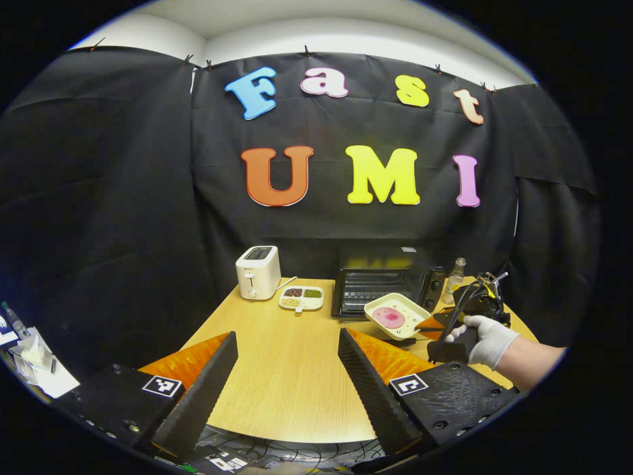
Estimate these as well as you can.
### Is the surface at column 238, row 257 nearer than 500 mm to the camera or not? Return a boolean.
False

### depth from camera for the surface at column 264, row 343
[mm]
482 mm.

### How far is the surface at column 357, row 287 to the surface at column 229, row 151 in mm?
809 mm.

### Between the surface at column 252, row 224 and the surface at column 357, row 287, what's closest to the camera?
The surface at column 357, row 287.

